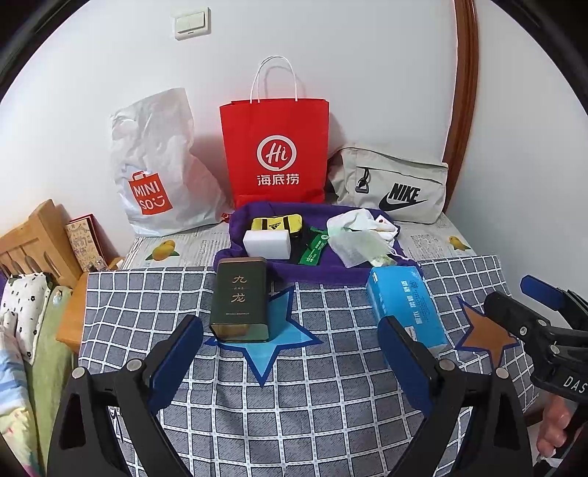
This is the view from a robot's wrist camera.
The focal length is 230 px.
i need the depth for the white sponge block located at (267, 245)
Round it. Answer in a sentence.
From where the picture was taken, the white sponge block located at (267, 245) is about 41 centimetres away.

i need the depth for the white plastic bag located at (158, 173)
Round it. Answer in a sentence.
From where the picture was taken, the white plastic bag located at (158, 173) is about 36 centimetres away.

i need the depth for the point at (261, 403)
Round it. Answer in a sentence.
From where the picture was taken, the point at (261, 403) is about 25 centimetres away.

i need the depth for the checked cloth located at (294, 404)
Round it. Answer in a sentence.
From where the picture was taken, the checked cloth located at (294, 404) is about 25 centimetres away.

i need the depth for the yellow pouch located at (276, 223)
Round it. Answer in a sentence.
From where the picture was taken, the yellow pouch located at (276, 223) is about 48 centimetres away.

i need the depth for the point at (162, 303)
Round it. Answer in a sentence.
From where the picture was taken, the point at (162, 303) is about 35 centimetres away.

